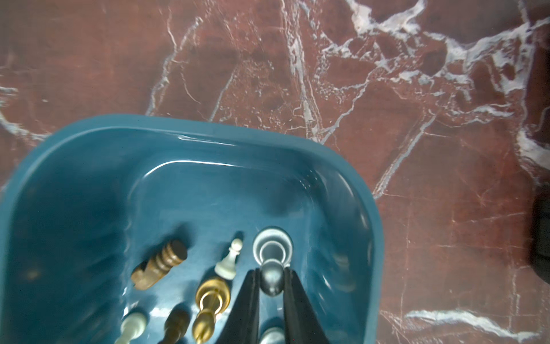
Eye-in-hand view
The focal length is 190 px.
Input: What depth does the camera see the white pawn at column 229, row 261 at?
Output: 140 millimeters.
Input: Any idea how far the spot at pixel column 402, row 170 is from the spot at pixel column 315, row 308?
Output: 123 millimeters.
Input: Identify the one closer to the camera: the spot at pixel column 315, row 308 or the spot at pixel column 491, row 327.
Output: The spot at pixel column 315, row 308.
